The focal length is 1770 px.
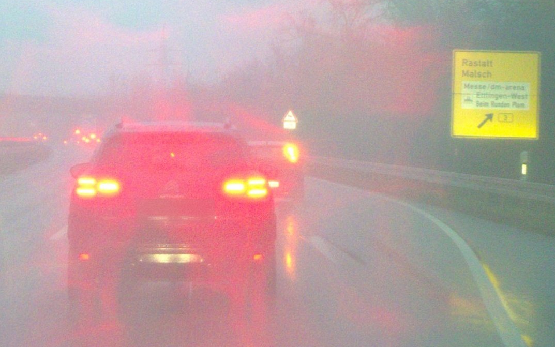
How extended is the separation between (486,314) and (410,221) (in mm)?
3045

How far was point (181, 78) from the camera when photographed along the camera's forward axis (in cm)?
1411

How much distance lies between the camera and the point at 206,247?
46.2ft

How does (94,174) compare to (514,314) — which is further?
(514,314)

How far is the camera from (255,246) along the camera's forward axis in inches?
556

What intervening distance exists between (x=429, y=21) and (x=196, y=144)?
1246 inches

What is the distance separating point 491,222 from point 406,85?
4.09 meters

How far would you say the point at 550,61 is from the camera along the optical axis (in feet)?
148

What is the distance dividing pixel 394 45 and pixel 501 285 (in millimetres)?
6663

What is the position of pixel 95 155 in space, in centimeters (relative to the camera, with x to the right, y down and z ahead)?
(-146, -14, 1421)

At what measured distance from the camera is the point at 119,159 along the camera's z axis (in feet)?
46.3

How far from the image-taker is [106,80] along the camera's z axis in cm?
1397

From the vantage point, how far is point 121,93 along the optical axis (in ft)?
45.7

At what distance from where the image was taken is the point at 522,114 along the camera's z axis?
45226mm

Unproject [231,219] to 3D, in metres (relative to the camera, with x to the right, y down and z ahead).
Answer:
(-0.36, 0.36, 14.13)

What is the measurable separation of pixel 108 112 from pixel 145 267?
1.27 meters

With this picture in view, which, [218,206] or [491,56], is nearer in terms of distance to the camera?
[218,206]

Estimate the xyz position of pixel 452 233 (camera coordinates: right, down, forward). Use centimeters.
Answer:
(447, 153, 4536)

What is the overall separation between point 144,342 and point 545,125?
106ft

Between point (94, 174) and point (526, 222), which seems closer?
point (94, 174)

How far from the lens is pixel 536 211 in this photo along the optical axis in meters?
45.2
